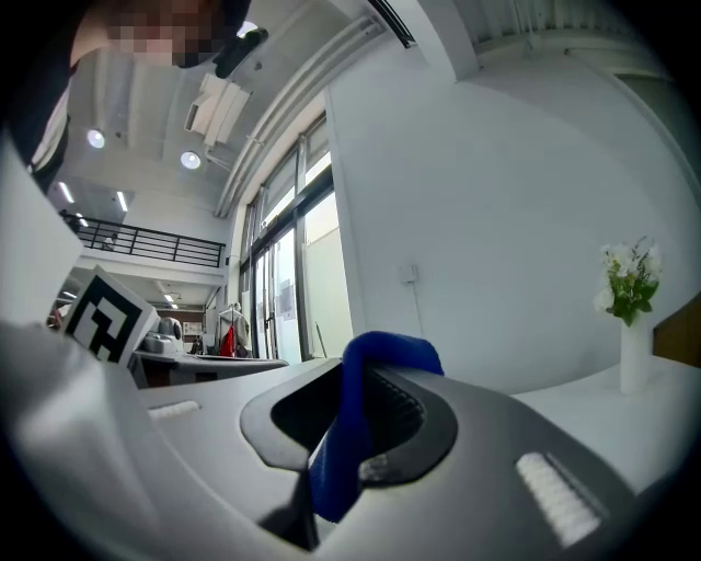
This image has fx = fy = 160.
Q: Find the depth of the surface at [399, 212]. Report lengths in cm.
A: 79.8 cm.
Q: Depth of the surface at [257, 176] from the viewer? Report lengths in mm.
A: 3159 mm.
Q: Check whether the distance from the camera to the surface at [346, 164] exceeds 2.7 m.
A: No.
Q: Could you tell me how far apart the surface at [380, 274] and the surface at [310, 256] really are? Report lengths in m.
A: 1.148 m.
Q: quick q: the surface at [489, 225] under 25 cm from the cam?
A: No.
